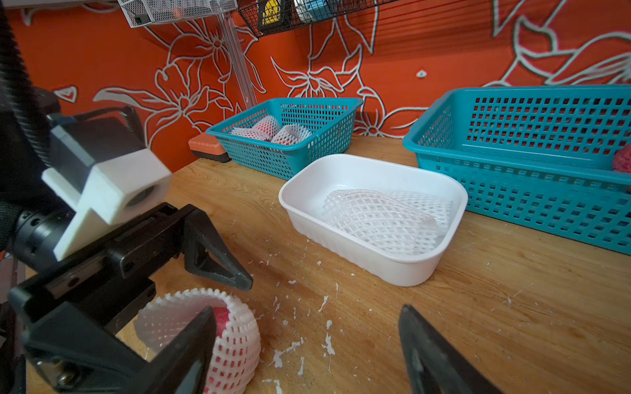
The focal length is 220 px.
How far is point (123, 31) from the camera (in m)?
0.586
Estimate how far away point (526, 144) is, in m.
0.409
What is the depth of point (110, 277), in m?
0.159
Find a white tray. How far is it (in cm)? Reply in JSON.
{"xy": [338, 171], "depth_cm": 44.1}
